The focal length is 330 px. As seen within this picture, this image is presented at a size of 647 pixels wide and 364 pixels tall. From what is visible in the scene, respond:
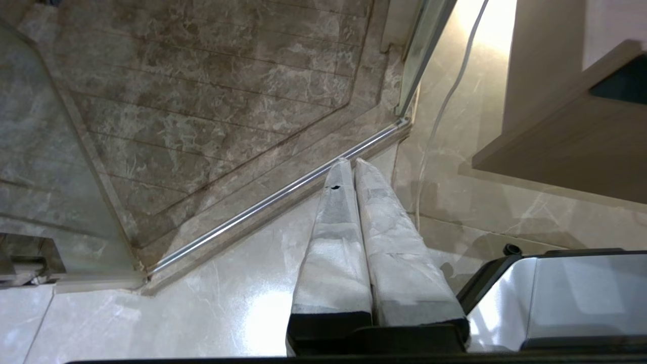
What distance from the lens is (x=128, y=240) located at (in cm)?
57.3

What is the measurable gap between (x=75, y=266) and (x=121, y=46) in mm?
534

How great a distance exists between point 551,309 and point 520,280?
0.142ft

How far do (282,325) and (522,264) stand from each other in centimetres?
39.8

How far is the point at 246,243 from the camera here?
62.1cm

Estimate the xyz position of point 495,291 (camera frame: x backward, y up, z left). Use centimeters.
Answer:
(-37.3, -11.8, -19.6)

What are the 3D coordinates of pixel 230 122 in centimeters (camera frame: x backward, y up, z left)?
(-66.6, 13.3, 18.6)

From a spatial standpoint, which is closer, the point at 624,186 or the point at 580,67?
the point at 580,67

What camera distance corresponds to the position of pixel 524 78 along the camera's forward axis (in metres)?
0.374

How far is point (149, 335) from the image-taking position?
0.586 meters

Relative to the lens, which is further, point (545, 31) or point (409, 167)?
point (409, 167)

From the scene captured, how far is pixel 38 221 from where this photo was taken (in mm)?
407

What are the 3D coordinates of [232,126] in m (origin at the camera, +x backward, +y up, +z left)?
(-0.664, 0.124, 0.181)

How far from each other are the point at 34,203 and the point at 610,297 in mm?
703

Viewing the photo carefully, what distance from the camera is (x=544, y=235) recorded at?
0.617 m

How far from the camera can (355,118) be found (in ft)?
2.144

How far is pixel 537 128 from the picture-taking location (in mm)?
315

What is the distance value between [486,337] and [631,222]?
489mm

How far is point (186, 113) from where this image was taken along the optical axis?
0.673 meters

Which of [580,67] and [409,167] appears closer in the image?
[580,67]

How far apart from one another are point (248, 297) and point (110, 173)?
0.368m

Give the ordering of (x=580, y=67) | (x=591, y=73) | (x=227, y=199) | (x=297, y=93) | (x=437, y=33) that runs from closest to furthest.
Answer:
1. (x=591, y=73)
2. (x=580, y=67)
3. (x=437, y=33)
4. (x=227, y=199)
5. (x=297, y=93)

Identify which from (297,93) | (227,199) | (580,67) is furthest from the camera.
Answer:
(297,93)
